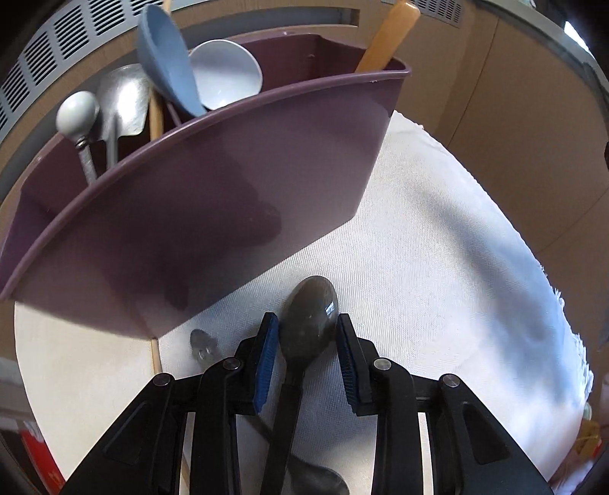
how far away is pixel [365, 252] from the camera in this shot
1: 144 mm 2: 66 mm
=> 1
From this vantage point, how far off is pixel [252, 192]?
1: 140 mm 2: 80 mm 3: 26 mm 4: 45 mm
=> 2
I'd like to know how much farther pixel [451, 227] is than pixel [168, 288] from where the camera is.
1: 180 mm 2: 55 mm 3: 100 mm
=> 2
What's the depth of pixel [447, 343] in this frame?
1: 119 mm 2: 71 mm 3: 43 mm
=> 1
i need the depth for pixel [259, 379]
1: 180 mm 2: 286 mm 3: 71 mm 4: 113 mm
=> 3
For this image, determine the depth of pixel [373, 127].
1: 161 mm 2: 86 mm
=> 2
